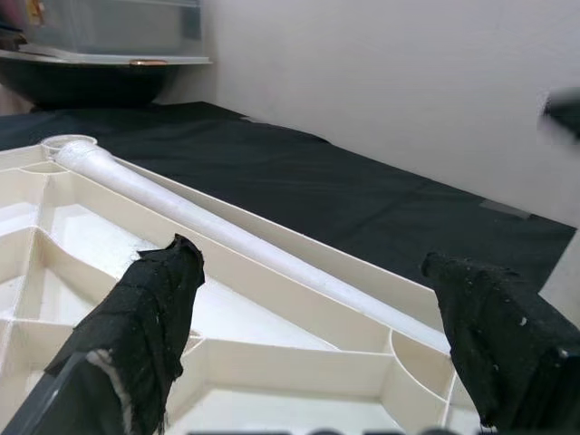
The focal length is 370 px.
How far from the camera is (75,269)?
238 millimetres

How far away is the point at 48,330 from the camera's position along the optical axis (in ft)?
0.60

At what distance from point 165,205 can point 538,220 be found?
1.457ft

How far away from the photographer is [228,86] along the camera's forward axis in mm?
792

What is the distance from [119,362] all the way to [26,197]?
0.33 metres

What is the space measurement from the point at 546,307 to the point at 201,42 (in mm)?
847

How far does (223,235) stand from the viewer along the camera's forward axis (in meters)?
0.27

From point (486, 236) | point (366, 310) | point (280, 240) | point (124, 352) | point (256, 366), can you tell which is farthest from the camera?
point (486, 236)

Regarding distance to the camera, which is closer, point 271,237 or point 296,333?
point 296,333

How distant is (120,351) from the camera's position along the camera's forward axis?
0.06m

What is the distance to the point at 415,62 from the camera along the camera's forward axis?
542 millimetres

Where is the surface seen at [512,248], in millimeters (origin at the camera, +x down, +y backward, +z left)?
(30, -384, -227)

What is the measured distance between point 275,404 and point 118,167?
0.838ft

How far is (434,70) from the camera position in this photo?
0.53 meters

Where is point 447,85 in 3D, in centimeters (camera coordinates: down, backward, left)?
(-19.2, -52.3, -21.6)

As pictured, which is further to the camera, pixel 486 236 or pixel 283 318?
pixel 486 236

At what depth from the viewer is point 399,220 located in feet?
1.35

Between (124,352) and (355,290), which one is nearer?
(124,352)

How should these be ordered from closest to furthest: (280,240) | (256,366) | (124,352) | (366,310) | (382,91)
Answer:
(124,352) < (256,366) < (366,310) < (280,240) < (382,91)

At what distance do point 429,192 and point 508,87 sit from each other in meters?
0.17

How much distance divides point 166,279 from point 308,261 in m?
0.19

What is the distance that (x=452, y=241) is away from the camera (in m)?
0.38

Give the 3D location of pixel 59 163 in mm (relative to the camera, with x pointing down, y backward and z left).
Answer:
(-53, -342, 221)
